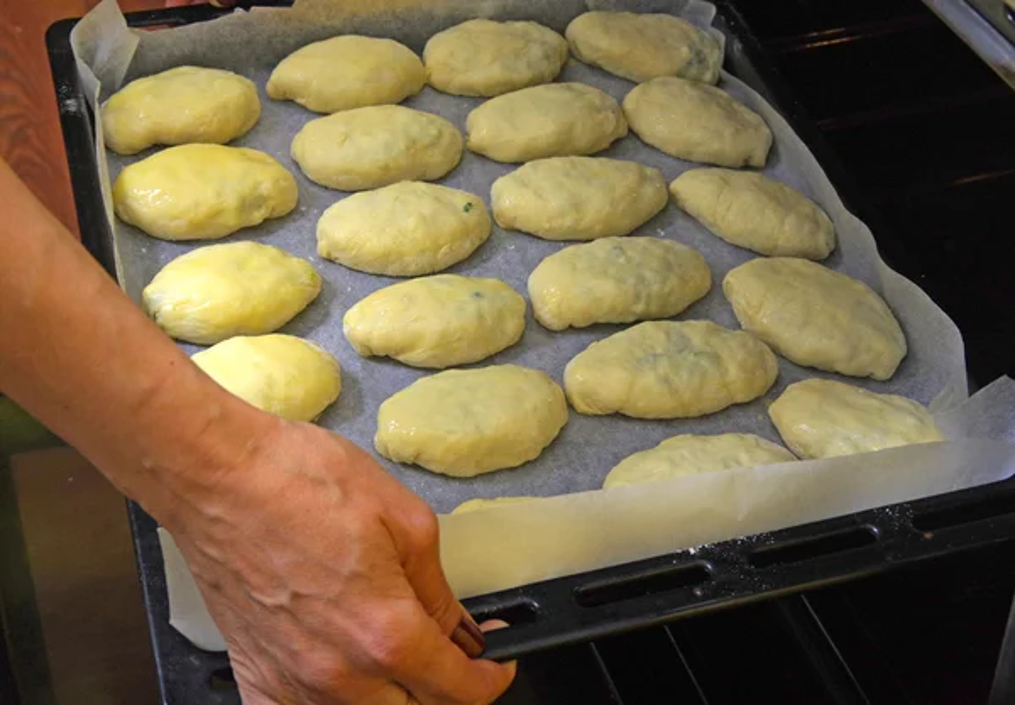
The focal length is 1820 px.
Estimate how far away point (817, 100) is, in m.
1.07
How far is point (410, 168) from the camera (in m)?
1.03
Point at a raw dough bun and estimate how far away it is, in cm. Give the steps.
Position in the image: (669, 371)
Edge pixels: (564, 381), (775, 362)
Apparent span = sqrt((775 - 564)**2 + (381 - 362)**2) = 212 px
Real span ~ 10.8 cm
Distance from the camera = focal length * real span / apparent span = 1820 * 10.8 / 212 = 92.7 cm
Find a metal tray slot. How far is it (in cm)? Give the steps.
Position in the image: (641, 584)
Edge pixels: (576, 597), (711, 570)
Apparent span = sqrt((711 - 576)**2 + (597 - 570)**2) = 138 px
Real span ~ 5.8 cm
Distance from the camera = focal length * real span / apparent span = 1820 * 5.8 / 138 = 76.5 cm
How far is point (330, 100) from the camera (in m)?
1.06
